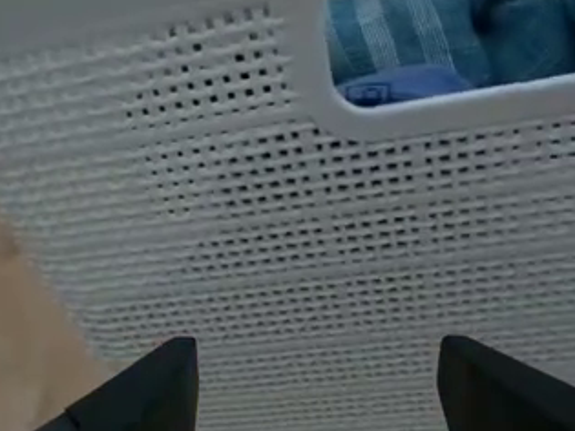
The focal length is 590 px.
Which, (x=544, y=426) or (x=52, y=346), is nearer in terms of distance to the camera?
(x=544, y=426)

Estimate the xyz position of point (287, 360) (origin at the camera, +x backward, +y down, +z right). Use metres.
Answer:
(-0.178, 0.044, 0.000)

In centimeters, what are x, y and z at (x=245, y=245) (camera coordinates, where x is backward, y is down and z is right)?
(-15.6, 0.8, -1.1)

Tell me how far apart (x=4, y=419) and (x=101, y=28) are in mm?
262

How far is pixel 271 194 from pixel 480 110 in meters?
0.051

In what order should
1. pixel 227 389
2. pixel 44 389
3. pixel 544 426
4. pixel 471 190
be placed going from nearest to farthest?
pixel 544 426, pixel 471 190, pixel 227 389, pixel 44 389

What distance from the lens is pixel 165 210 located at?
0.497 feet

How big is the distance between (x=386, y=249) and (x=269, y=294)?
35 millimetres

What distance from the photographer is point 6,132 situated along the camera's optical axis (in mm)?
140

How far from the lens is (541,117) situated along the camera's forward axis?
0.132m

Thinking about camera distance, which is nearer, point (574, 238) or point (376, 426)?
point (574, 238)

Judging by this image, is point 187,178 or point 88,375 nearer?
point 187,178

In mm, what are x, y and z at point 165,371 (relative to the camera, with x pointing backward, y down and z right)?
(-85, 23, -18)

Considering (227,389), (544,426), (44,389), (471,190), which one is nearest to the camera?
(544,426)

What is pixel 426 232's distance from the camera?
150 millimetres

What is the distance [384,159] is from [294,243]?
3.2cm

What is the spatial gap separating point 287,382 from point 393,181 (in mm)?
76

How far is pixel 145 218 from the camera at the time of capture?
0.153 meters

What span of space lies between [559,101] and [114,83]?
9.7 centimetres

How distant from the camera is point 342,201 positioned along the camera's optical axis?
0.147 metres

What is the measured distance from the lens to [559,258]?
5.93 inches

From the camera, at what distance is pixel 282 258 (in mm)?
158

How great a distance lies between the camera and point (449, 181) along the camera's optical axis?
142mm
